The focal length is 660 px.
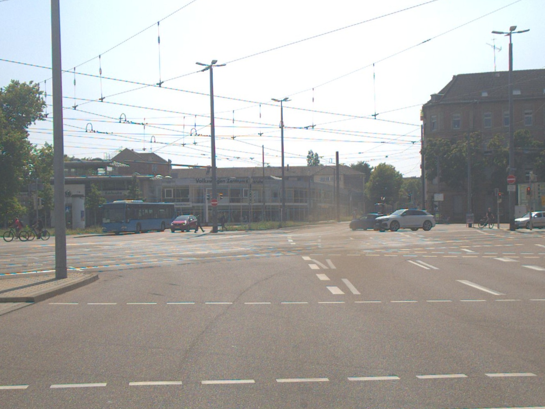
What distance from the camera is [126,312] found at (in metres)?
10.7

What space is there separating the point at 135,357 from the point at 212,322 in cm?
249

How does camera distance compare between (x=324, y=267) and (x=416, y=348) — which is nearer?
(x=416, y=348)

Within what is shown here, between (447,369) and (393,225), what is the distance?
45.3 m

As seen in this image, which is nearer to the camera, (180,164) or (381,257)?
(381,257)

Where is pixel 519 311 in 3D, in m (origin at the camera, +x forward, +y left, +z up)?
(11.21, -4.15, -1.71)

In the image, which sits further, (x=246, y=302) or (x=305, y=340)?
(x=246, y=302)

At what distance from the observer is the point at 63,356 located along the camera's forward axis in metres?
7.25

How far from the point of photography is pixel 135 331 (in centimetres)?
898

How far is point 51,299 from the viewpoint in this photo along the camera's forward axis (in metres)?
12.3

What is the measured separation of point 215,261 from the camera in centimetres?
2171

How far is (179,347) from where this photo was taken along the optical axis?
25.5 ft

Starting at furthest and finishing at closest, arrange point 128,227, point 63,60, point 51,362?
point 128,227, point 63,60, point 51,362

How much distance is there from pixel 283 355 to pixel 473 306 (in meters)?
5.43

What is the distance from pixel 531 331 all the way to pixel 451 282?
6.86 meters

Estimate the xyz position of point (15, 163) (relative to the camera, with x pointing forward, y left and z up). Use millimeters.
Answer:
(75303, 29251, 4416)

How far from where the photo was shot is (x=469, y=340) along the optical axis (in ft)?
27.3

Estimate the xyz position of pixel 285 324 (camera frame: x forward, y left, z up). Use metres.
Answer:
(9.72, -0.19, -1.67)

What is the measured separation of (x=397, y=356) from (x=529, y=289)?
27.6 feet

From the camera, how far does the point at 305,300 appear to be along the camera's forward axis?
12.3 meters

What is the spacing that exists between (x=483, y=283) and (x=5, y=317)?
1079cm

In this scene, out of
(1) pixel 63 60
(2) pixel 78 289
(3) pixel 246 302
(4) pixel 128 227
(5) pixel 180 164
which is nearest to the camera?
(3) pixel 246 302

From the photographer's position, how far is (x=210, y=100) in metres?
56.9
